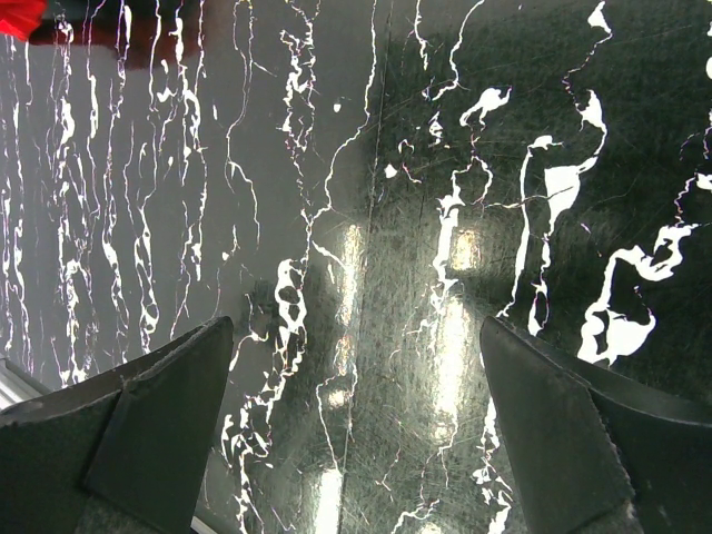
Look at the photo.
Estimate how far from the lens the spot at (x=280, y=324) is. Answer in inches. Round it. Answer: about 11in
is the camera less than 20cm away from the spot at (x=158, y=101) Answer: no
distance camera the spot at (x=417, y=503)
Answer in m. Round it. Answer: about 0.22m
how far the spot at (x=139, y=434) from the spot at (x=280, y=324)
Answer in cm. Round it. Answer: about 18cm
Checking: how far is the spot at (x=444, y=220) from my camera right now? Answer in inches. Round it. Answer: about 8in
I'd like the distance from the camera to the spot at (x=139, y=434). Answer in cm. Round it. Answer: about 9cm
